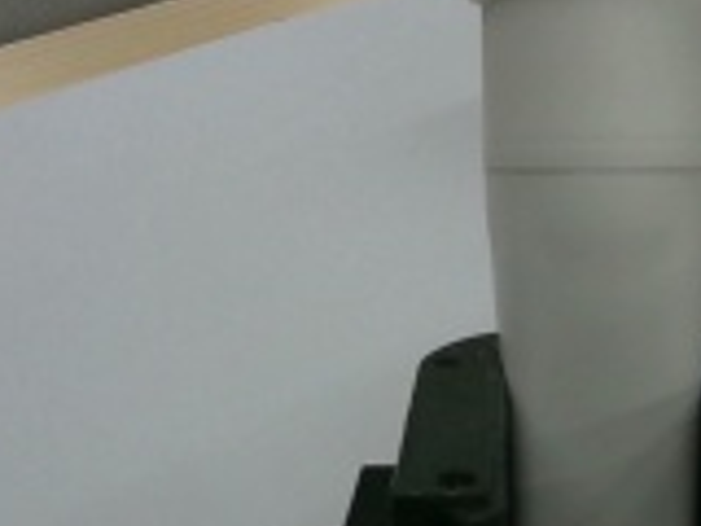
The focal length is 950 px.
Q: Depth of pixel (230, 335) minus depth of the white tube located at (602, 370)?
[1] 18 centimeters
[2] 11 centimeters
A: [1]
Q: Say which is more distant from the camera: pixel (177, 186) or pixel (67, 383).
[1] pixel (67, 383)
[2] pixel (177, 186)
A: [2]
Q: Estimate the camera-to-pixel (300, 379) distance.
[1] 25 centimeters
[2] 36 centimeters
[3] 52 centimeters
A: [1]
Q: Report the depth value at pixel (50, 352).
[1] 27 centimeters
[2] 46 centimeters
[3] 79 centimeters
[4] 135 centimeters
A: [1]
